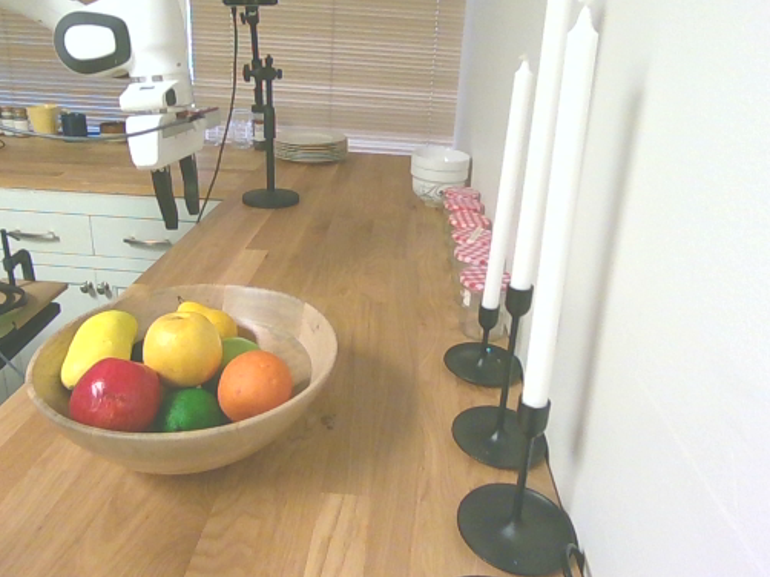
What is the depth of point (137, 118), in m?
0.81
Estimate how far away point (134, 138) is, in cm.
80.6
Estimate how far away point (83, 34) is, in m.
0.81
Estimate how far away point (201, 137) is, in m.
0.98
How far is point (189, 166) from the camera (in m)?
0.95
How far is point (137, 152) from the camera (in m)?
0.81
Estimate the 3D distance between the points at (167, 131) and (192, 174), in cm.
11.4
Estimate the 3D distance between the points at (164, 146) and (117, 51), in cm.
14.2
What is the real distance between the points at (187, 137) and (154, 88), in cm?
10.9
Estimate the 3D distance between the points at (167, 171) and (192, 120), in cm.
12.8
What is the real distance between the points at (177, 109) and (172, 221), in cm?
16.5
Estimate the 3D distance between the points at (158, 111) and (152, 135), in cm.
3.8
